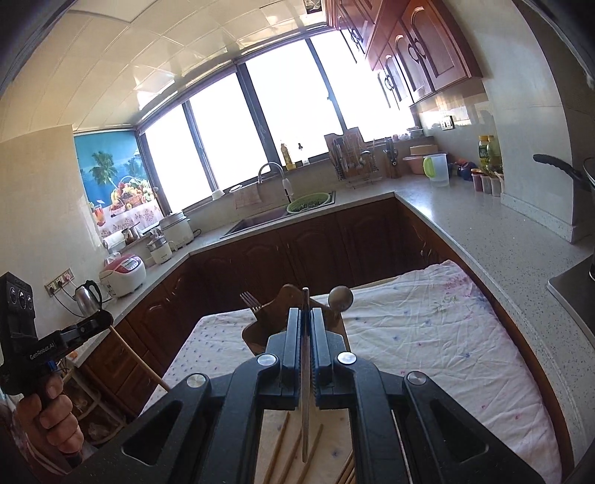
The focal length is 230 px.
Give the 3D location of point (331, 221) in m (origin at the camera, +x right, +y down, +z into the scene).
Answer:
(0.169, -0.197, 1.298)

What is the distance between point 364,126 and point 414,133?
0.425m

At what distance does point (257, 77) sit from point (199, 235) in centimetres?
157.7

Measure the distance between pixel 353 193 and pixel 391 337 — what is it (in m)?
1.167

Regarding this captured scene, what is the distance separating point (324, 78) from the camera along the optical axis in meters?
1.513

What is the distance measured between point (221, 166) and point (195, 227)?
0.643 meters

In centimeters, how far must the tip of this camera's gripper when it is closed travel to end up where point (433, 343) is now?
33.8

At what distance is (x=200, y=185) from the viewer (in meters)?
2.085

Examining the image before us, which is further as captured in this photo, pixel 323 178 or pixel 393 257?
pixel 323 178

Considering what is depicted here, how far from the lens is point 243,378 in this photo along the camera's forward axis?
2.58 inches

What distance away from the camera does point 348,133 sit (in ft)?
4.692

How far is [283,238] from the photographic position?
1.388m

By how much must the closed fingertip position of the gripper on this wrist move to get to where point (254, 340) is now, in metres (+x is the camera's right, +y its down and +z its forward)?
(-0.079, 0.100, 0.219)

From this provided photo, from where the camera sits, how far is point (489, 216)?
0.543 meters

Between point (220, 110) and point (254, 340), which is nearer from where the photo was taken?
point (254, 340)

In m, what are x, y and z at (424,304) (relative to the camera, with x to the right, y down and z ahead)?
(0.263, 0.105, 0.436)

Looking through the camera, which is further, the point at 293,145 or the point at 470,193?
the point at 293,145

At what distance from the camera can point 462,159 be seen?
1059 millimetres

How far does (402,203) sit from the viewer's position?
3.381ft

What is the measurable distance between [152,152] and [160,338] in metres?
2.034

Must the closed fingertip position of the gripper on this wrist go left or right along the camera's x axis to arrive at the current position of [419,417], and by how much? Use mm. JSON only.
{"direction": "right", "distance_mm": 32}

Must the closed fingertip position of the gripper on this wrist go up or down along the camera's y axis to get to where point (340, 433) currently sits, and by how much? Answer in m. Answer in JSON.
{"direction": "down", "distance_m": 0.224}

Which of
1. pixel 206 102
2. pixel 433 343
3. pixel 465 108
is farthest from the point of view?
pixel 206 102

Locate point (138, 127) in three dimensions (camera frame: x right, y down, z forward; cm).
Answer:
(-185.8, -144.5, 178.5)

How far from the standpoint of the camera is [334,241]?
134.7 cm

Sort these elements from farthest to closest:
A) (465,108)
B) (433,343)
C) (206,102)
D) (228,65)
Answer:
(206,102) → (228,65) → (465,108) → (433,343)

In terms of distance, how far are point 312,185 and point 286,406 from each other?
5.823 ft
